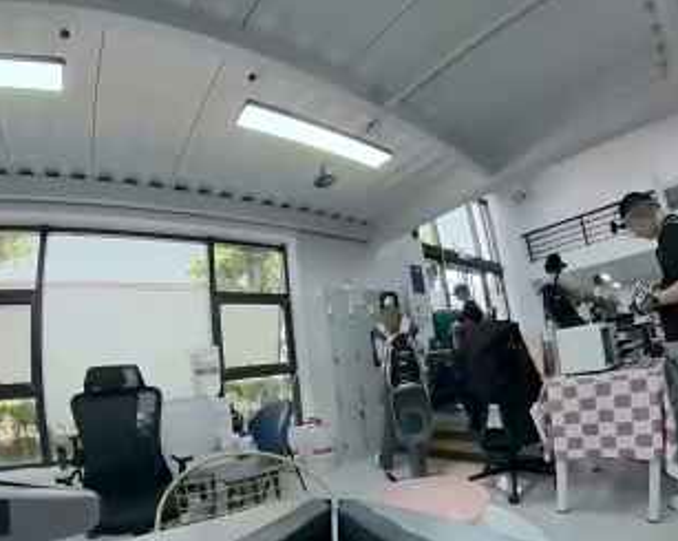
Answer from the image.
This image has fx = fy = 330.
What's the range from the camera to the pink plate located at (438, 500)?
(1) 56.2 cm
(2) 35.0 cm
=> (1) 56.2 cm
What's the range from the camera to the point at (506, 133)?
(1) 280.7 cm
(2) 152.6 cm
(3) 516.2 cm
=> (1) 280.7 cm
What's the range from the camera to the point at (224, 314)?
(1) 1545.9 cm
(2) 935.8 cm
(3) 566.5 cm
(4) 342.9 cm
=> (4) 342.9 cm
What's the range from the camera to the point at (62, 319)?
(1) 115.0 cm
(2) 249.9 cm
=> (2) 249.9 cm
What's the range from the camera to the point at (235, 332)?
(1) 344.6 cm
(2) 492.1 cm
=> (1) 344.6 cm
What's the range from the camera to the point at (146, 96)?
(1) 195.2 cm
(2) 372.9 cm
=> (1) 195.2 cm
